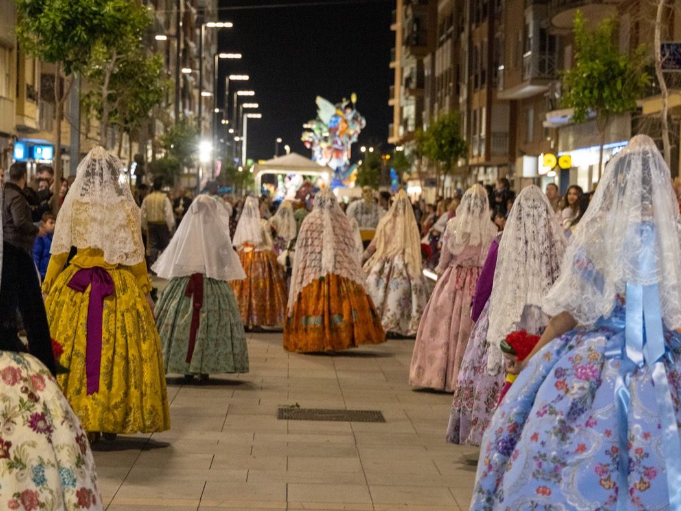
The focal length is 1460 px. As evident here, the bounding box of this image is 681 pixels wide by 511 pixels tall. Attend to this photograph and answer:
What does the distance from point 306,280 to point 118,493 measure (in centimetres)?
900

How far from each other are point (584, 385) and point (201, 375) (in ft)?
29.1

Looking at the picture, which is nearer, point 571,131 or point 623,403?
point 623,403

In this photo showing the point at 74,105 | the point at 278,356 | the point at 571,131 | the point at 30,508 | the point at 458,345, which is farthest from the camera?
the point at 571,131

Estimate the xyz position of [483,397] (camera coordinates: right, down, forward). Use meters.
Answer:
(0.97, 0.97, 9.96)

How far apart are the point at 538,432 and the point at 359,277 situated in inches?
471

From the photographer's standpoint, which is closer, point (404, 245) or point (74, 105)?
point (404, 245)

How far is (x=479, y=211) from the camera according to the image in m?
13.1

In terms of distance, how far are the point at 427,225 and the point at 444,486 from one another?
24961 mm

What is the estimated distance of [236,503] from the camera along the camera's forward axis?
8394 mm

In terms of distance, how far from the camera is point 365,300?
1779cm

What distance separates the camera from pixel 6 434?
552cm

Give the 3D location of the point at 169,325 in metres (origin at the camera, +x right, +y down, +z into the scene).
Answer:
(-1.63, 0.67, 13.98)

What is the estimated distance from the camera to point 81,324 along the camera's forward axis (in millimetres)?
10041

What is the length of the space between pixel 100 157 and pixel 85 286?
895 mm

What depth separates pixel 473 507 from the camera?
19.2ft

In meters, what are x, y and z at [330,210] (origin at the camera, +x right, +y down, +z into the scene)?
(-0.12, -0.54, 17.44)

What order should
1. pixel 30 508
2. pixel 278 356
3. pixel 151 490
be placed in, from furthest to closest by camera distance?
1. pixel 278 356
2. pixel 151 490
3. pixel 30 508

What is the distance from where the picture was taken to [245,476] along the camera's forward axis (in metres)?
9.31

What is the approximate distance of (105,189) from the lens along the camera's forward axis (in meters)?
10.1

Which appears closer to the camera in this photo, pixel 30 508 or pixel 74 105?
pixel 30 508

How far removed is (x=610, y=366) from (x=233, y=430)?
18.9 ft

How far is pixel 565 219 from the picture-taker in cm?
1842
